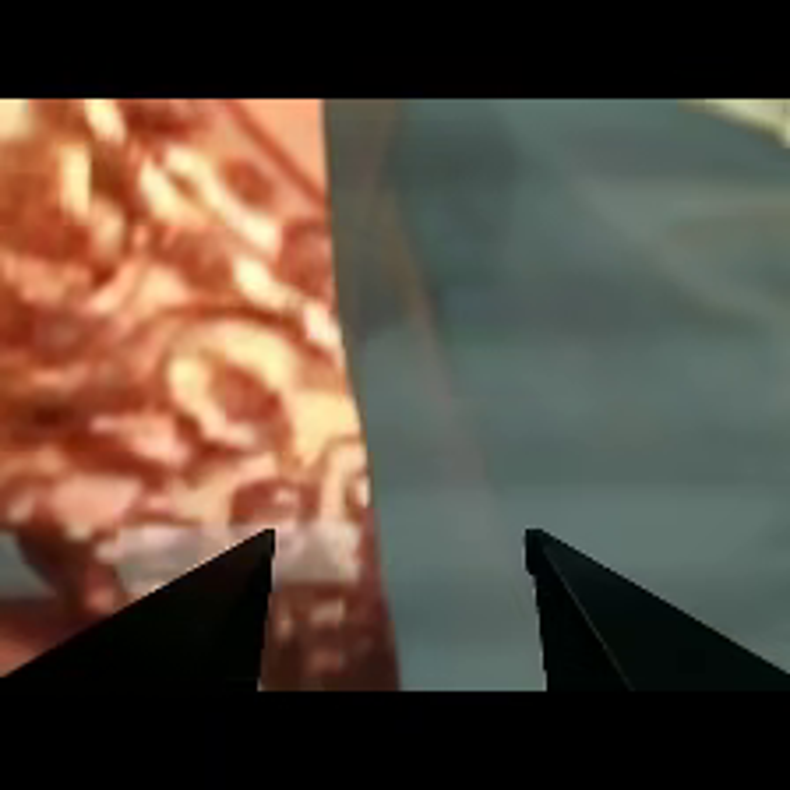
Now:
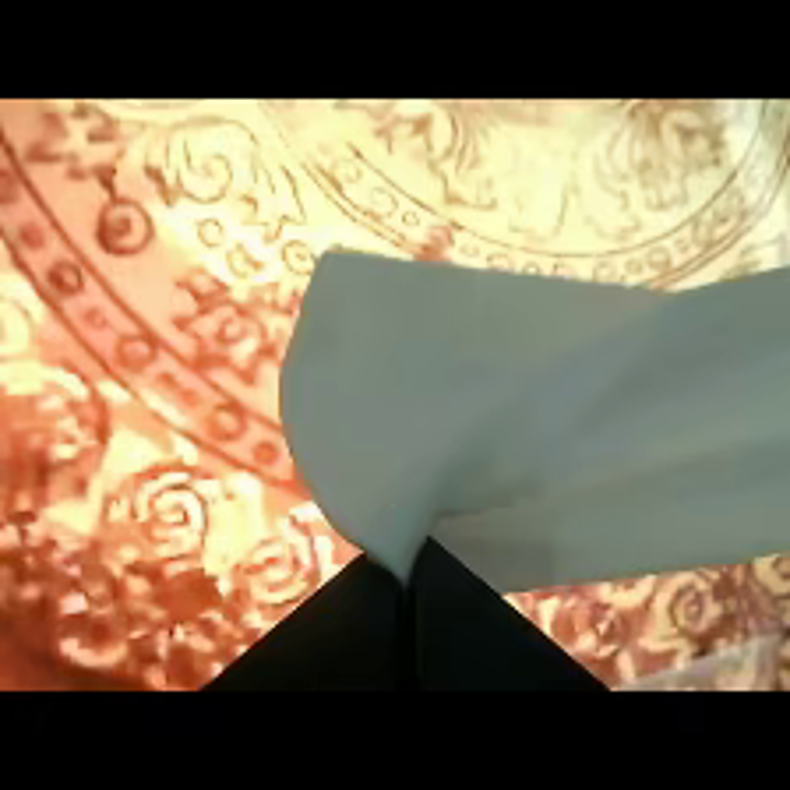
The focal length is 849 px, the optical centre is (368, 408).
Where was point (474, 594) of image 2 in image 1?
on the gripper
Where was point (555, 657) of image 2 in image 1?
on the gripper
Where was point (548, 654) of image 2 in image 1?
on the gripper
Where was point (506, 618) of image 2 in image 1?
on the gripper
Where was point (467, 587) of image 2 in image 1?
on the gripper
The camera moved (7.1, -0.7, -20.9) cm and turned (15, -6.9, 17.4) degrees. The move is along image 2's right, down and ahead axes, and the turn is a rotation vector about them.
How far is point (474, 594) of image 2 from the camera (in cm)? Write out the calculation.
In image 1: it moves with the camera, so can't triangulate
Estimated depth ≈ 13.7 cm
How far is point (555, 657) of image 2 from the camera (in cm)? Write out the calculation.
In image 1: it moves with the camera, so can't triangulate
Estimated depth ≈ 11.6 cm
